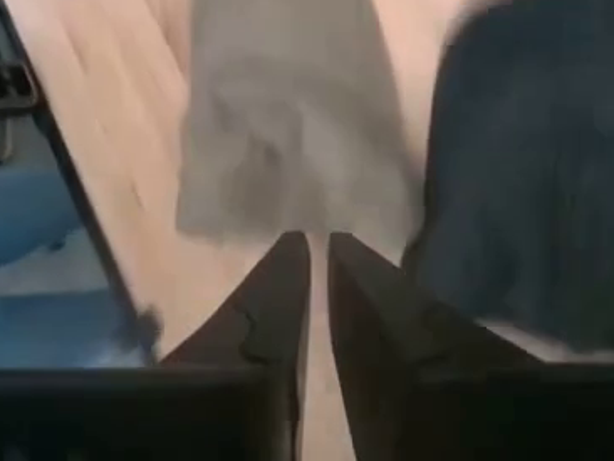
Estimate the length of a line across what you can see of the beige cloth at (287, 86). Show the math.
Physical size ~ 13.5 cm
Opposite edges: (189, 82), (394, 92)
Size in the image = sqrt((394 - 189)**2 + (92 - 82)**2) = 205 px
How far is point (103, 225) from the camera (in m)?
0.490
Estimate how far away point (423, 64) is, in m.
0.329
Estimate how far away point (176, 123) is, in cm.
43.2
